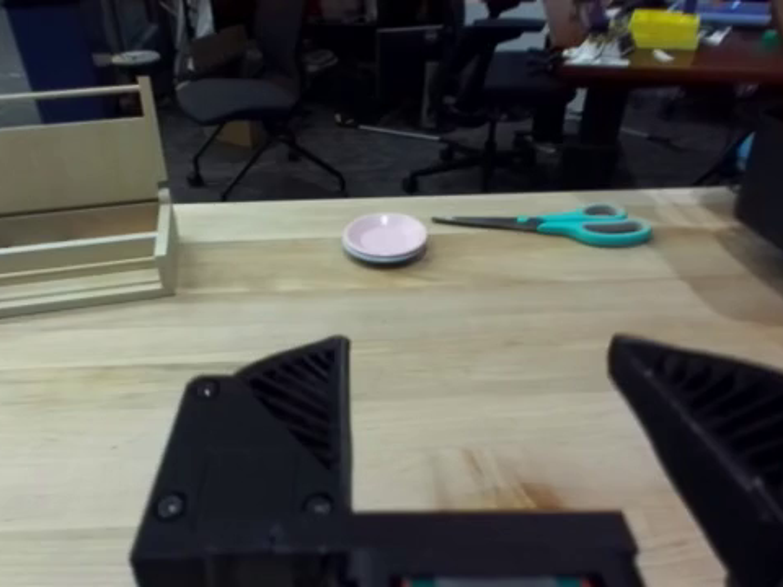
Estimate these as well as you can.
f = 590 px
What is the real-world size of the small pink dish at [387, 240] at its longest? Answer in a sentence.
The true length of the small pink dish at [387, 240], not its pixel size, is 7.9 centimeters.

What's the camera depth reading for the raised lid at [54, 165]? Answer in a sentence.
Seen from the camera, the raised lid at [54, 165] lies at a depth of 55.3 centimeters.

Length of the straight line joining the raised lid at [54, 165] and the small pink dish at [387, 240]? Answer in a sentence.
A string stretched from the raised lid at [54, 165] to the small pink dish at [387, 240] would measure 31.9 centimeters.

